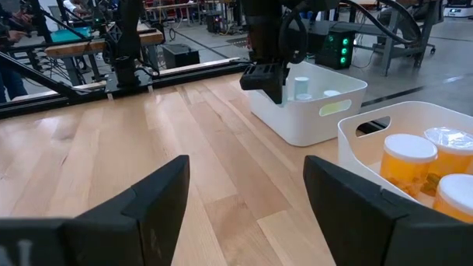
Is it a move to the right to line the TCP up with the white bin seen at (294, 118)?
Yes
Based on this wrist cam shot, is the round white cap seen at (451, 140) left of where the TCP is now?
No
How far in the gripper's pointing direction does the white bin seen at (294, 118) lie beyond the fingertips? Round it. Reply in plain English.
26 centimetres.
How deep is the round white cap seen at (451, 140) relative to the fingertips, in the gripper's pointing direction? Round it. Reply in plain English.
About 14 centimetres along the axis.
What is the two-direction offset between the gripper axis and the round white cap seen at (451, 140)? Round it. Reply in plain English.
Move the gripper 23 centimetres right and 5 centimetres down.
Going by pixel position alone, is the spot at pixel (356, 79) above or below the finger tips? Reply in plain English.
The spot at pixel (356, 79) appears above the finger tips in the picture.
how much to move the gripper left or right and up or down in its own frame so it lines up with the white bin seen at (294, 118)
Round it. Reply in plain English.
The in-plane displacement from the gripper axis to the white bin seen at (294, 118) amounts to 9 centimetres right and 6 centimetres down.
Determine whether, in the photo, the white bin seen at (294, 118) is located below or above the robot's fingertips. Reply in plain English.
In the photo, the white bin seen at (294, 118) is above the robot's fingertips.
